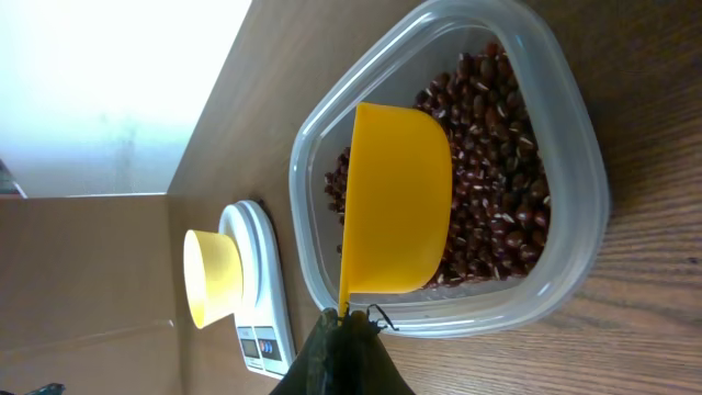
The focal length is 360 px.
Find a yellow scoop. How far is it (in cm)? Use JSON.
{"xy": [398, 187], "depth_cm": 9.6}
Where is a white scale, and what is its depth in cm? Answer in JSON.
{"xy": [261, 322], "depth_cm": 41.9}
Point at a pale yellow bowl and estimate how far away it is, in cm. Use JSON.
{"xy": [211, 252], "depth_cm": 40.4}
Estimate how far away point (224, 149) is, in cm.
60.6
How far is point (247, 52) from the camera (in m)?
0.499
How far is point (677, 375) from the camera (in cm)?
13.0
